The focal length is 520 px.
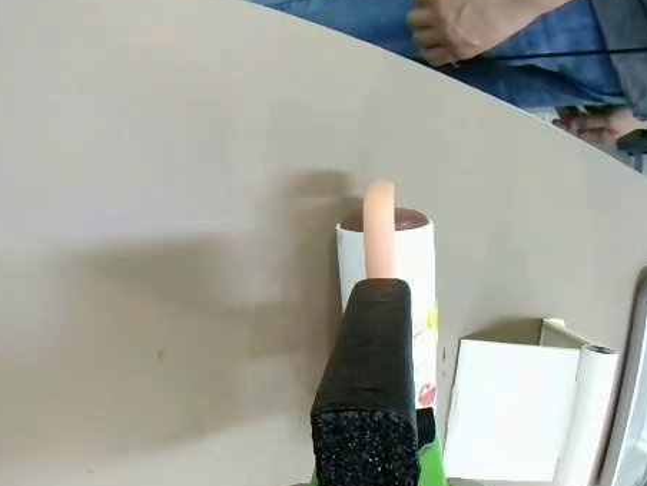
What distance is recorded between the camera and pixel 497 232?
0.351 m

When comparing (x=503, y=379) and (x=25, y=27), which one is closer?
(x=25, y=27)

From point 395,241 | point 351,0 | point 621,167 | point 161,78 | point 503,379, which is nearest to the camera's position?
point 161,78

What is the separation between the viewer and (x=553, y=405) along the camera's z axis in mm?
326

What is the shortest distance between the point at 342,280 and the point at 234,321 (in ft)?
0.185

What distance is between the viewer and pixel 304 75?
230mm

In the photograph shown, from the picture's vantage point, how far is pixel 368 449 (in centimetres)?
9.8

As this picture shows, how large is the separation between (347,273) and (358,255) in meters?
0.011

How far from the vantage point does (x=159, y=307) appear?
196mm

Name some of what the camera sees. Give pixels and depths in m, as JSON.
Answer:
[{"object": "roller", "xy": [388, 257], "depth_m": 0.205}, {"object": "table", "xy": [93, 221], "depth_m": 0.176}]

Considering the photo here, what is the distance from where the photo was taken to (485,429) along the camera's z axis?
33.3cm

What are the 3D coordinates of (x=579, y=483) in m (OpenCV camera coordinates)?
(0.184, 0.169, 0.313)

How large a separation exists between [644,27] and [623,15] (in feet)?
0.079

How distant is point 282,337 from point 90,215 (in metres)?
0.105

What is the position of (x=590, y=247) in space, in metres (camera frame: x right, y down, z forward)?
(0.269, 0.000, 0.479)

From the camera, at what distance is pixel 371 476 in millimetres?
98

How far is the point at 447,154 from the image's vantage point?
0.304 m

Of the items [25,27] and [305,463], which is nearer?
[25,27]
